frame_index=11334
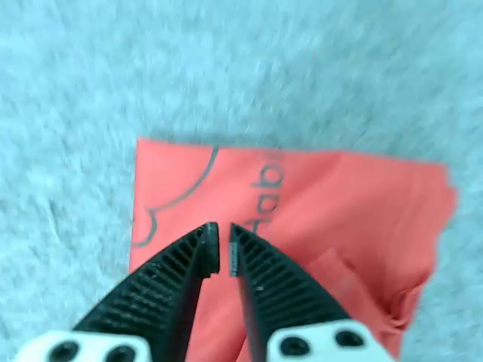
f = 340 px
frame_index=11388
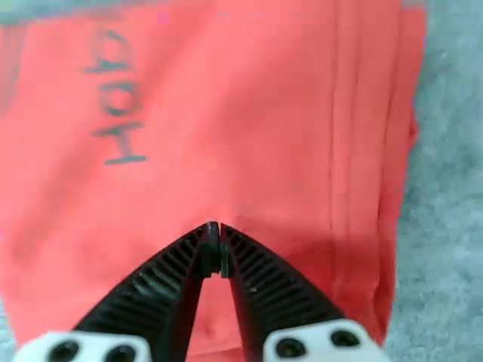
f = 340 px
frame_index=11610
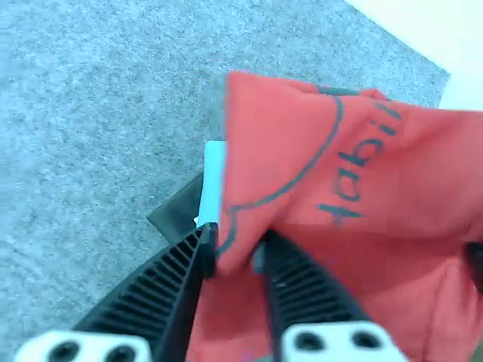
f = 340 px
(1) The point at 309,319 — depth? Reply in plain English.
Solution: Close to 8.1 cm.
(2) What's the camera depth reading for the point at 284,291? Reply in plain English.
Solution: Roughly 9.2 cm.
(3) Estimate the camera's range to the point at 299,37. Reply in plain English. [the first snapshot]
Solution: 17.7 cm, roughly.
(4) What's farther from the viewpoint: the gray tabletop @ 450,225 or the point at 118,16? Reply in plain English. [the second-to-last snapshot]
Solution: The gray tabletop @ 450,225, by depth.
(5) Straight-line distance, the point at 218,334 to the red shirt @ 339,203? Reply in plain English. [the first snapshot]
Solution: About 9.9 cm apart.
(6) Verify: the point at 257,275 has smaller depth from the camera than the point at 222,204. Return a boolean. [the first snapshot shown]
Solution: true
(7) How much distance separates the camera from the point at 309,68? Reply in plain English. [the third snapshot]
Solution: It's about 33.8 cm away.
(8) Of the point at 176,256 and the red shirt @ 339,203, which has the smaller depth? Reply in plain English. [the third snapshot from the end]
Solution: Going with the point at 176,256.
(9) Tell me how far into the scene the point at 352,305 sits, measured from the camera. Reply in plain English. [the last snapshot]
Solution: The camera is 8.5 cm from the point at 352,305.
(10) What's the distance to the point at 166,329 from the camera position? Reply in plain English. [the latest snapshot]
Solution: That's 8.1 cm.
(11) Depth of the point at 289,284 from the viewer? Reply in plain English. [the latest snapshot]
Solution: The depth is 9.5 cm.
